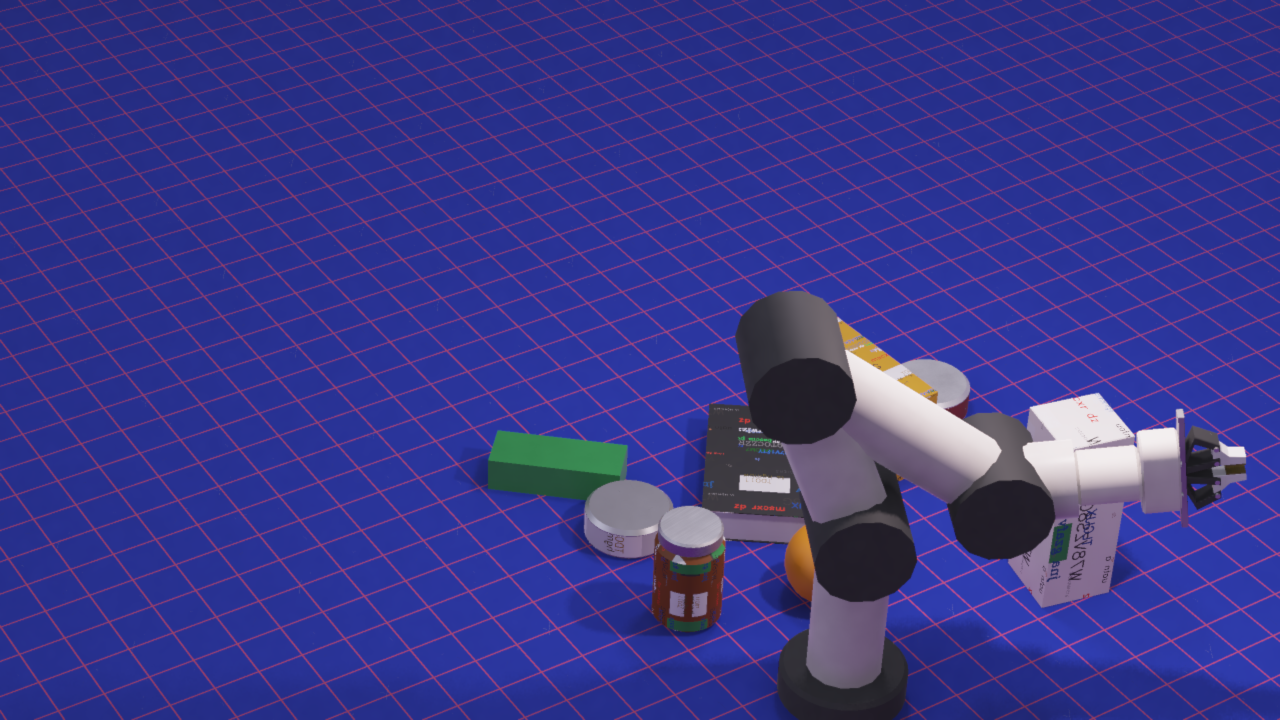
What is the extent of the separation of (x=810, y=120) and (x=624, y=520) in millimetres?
843

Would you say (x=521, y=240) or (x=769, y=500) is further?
(x=521, y=240)

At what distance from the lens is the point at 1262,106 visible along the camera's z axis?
3415mm

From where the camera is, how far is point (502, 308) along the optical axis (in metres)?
3.01

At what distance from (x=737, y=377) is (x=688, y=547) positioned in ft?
1.39

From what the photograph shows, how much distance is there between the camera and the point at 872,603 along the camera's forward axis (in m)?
2.43

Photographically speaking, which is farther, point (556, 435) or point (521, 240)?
point (521, 240)

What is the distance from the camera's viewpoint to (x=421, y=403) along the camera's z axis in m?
2.87

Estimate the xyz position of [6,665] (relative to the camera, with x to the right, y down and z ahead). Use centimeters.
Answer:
(-57.0, 27.5, 252.6)

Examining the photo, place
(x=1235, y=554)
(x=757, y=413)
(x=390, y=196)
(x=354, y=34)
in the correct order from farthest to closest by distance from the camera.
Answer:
(x=354, y=34) > (x=390, y=196) > (x=1235, y=554) > (x=757, y=413)

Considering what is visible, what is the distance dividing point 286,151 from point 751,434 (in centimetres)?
77.1

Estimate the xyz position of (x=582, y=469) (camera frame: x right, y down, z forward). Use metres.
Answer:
(-0.056, 0.106, 2.729)

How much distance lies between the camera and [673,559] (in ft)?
8.34

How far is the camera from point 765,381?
2262mm

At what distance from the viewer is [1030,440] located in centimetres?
245.5

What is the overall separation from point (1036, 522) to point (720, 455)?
17.19 inches

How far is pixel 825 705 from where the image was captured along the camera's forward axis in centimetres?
247.0

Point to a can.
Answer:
(625, 518)
